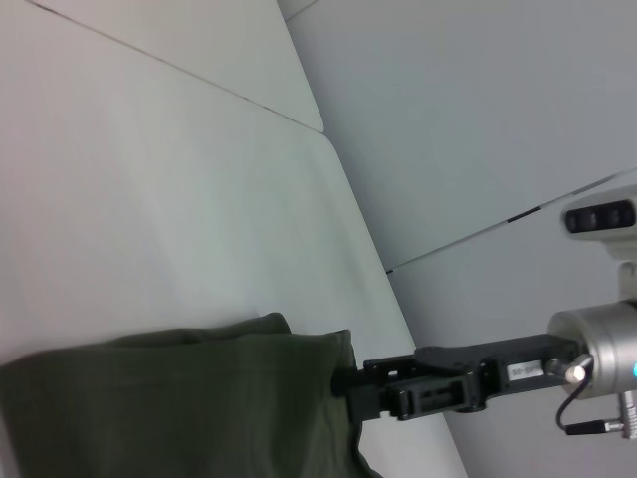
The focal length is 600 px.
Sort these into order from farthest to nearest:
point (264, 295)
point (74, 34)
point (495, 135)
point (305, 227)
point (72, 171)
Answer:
point (495, 135) > point (305, 227) > point (264, 295) > point (74, 34) > point (72, 171)

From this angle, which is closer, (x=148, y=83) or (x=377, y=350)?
(x=148, y=83)

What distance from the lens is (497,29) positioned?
2.462ft

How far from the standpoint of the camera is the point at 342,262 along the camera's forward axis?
66.4 centimetres

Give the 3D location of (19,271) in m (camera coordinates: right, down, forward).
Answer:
(-0.136, 0.013, 0.285)

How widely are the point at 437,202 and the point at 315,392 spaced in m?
0.432

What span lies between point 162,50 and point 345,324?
301 millimetres

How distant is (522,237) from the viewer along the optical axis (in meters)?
0.751

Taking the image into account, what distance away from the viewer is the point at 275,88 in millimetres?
705

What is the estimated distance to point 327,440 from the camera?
0.431 m

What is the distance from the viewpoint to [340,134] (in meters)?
0.839

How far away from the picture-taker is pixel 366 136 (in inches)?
32.45

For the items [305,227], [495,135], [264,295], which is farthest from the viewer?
[495,135]

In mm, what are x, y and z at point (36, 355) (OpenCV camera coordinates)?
(-121, 49, 269)

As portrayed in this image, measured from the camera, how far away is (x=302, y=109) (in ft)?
2.492

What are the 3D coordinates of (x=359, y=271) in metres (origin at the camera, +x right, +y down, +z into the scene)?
(0.056, 0.033, 0.701)

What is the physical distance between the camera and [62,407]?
265 mm

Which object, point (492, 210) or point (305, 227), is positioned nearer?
point (305, 227)

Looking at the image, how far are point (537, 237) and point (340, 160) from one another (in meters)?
0.276

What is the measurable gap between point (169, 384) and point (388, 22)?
63.2cm

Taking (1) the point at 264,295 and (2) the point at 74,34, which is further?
(1) the point at 264,295

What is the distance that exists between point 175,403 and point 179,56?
0.319m

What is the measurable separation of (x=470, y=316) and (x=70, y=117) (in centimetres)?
56.9
